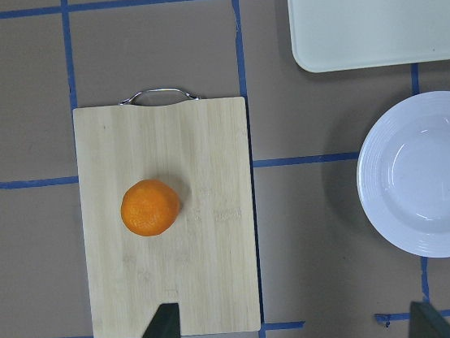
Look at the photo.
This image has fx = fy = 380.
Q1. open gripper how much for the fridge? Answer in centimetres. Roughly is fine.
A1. not in frame

